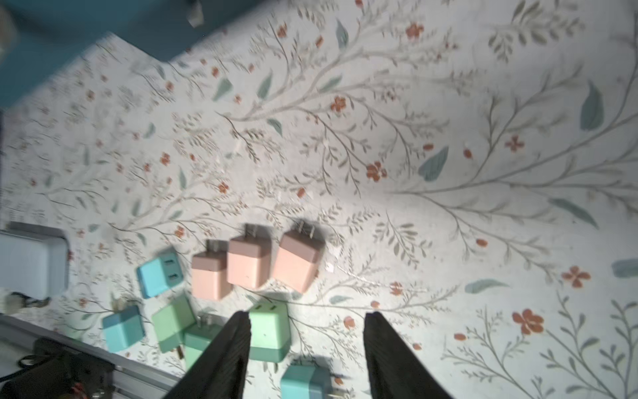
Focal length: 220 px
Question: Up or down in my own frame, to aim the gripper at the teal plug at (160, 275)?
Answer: down

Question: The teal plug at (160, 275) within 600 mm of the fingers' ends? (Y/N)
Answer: Y

